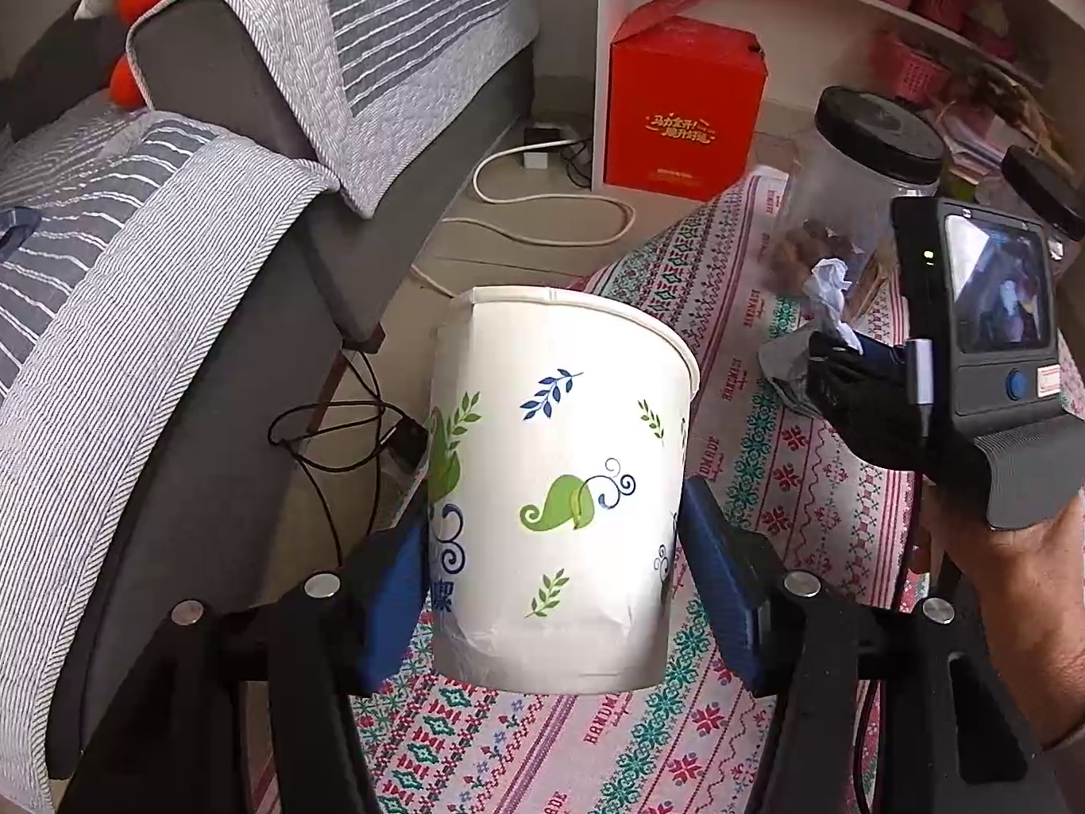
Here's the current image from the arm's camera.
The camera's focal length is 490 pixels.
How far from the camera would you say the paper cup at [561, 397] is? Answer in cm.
around 9.4 centimeters

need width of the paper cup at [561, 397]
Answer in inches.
around 2.1 inches

